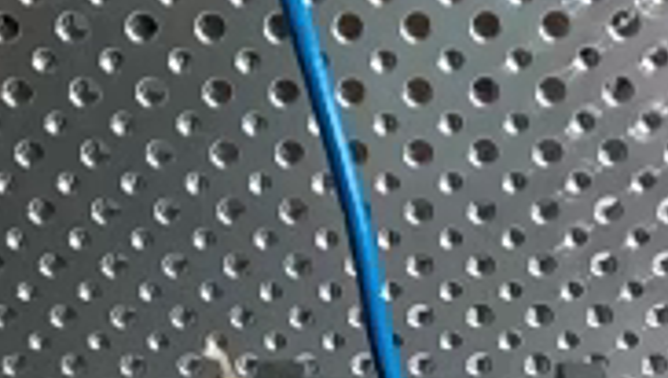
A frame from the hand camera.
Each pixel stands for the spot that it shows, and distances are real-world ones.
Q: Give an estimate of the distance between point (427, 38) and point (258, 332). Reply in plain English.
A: Roughly 11.5 centimeters in a straight line.
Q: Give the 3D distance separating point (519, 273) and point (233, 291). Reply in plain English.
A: I get 9.2 centimeters.
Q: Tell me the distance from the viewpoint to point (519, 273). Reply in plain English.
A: Estimated at 34.7 centimeters.
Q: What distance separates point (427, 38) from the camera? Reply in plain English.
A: 31.6 centimeters from the camera.
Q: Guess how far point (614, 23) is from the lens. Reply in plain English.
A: About 31.4 centimeters from the camera.
